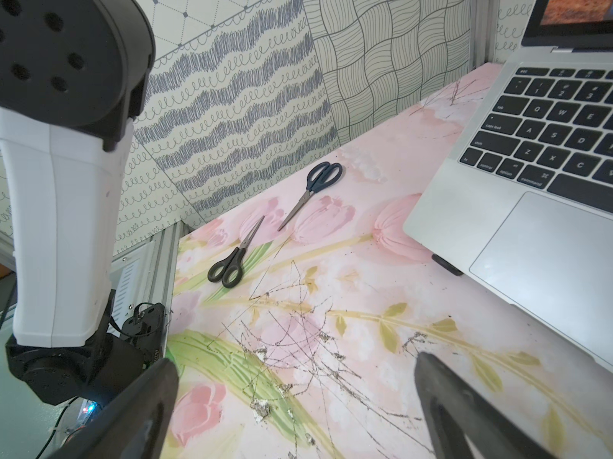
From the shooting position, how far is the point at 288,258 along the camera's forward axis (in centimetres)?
37.7

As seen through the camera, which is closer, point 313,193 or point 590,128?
point 590,128

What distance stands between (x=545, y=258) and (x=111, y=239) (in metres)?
0.375

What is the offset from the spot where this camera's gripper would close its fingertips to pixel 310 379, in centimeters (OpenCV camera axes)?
(0.8, 9.2, 16.5)

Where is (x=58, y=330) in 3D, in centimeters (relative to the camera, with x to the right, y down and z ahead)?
(-22.2, 8.4, 21.9)

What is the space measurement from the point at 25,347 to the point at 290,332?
250 mm

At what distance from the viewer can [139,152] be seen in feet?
1.506

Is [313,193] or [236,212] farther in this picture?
[236,212]

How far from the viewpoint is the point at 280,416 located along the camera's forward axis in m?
0.249

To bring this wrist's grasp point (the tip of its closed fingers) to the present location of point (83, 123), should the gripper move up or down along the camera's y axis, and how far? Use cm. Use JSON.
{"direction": "up", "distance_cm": 10.5}

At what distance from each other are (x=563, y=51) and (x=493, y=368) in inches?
10.91

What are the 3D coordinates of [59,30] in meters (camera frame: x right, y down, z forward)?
(-0.117, -0.088, 0.114)

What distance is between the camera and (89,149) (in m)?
0.160

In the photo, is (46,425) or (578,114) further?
(46,425)

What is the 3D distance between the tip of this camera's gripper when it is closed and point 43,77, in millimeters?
176

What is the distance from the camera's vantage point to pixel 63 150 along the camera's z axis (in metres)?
0.153

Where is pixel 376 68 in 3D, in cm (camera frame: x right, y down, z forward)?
(13.9, -30.1, 51.5)

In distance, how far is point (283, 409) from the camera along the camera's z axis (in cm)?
25.2

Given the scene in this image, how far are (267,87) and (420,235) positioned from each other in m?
0.362

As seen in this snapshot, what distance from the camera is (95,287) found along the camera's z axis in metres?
0.220

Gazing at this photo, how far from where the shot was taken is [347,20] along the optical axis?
451mm

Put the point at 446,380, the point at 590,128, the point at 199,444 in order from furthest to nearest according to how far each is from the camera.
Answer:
1. the point at 199,444
2. the point at 590,128
3. the point at 446,380

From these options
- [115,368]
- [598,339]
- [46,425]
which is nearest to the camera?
[598,339]

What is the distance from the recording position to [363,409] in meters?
0.231

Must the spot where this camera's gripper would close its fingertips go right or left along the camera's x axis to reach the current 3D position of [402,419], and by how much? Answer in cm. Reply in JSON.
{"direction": "right", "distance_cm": 8.3}

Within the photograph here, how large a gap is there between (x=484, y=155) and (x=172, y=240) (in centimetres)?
53.8

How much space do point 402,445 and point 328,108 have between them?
1.661 ft
